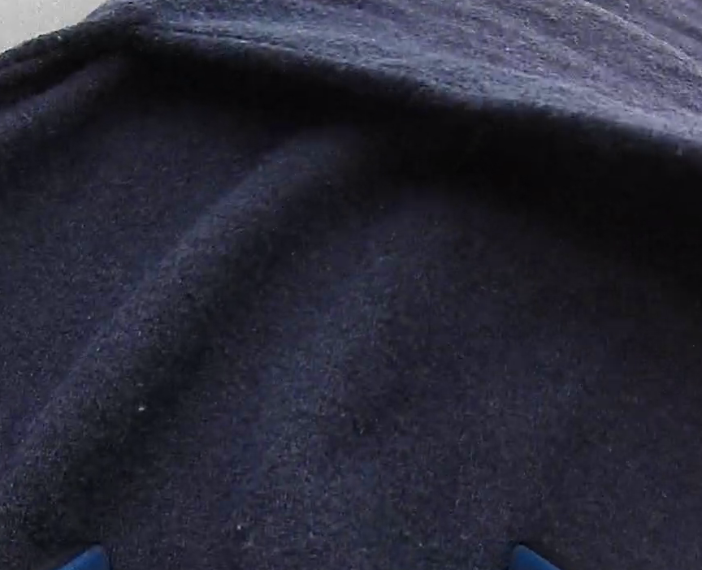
Question: Estimate the distance from the camera to the point at <212, 293>. (Unit: cm) Answer in a sentence.
Answer: The camera is separated from the point at <212, 293> by 15.0 cm.

Question: The point at <89, 389>: less than 27 cm from camera? True or false?
Answer: true

Question: Judging by depth only, is the point at <543, 291> nearer to the viewer than the point at <678, 7>? True or false?
Answer: true

Question: Judging by depth only, is the point at <584, 284> nearer to the viewer than the point at <678, 1>? True or false?
Answer: true

Question: dist the point at <212, 293> to the point at <678, 7>? (Unit: cm) Answer in a sentence.
Answer: The 3D distance between the point at <212, 293> and the point at <678, 7> comes to 33.4 cm.

Question: How far is it from the point at <88, 7> over to the point at <543, 291>? (Unit: cm) Answer in a sentence.
Answer: Going straight from the point at <88, 7> to the point at <543, 291> covers 25.9 cm.

